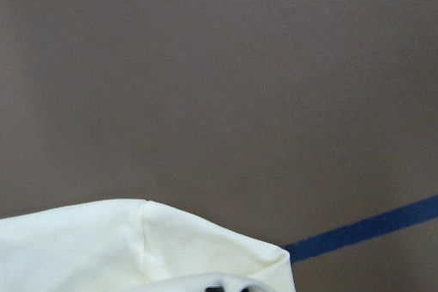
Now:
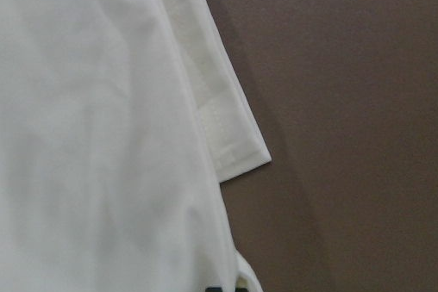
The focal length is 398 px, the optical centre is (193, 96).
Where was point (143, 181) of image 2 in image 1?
out of view
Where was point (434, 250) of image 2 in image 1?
out of view
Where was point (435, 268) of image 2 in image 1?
out of view
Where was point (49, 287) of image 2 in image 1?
out of view
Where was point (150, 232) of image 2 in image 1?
out of view
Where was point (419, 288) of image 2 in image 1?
out of view
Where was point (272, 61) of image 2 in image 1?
out of view
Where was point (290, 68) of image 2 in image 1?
out of view
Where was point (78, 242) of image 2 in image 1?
out of view
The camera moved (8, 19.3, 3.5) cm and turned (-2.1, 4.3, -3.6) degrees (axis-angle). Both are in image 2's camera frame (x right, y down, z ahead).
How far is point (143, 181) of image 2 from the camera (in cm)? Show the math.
Match in image 1: out of view, so can't triangulate
Estimated depth ≈ 16.4 cm
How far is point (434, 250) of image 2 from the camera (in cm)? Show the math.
Match in image 1: out of view, so can't triangulate
Estimated depth ≈ 15.1 cm
